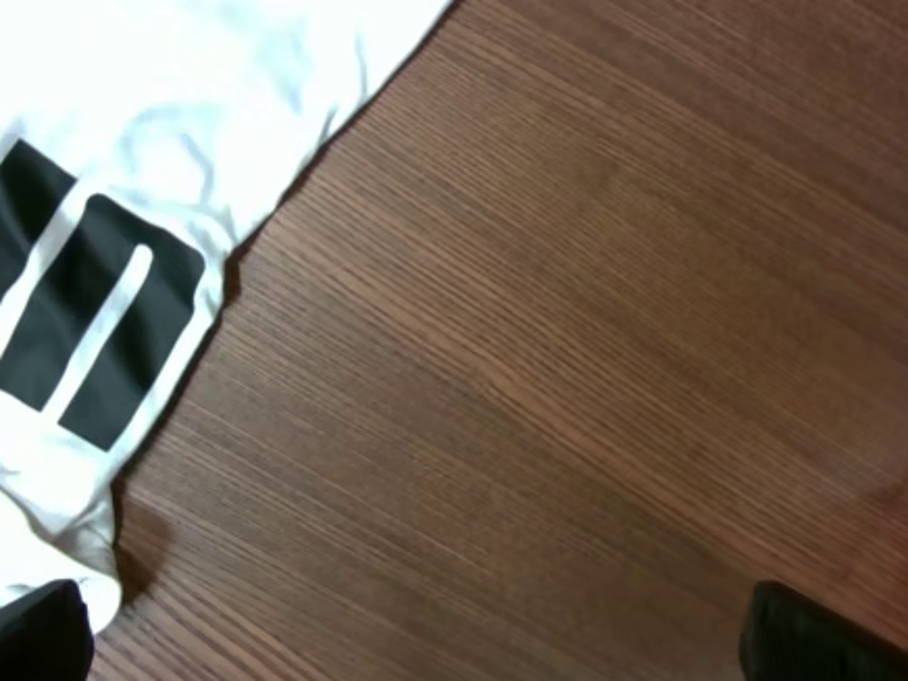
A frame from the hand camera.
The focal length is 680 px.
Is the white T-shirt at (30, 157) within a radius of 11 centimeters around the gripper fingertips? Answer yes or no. No
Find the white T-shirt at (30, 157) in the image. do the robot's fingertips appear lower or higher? Lower
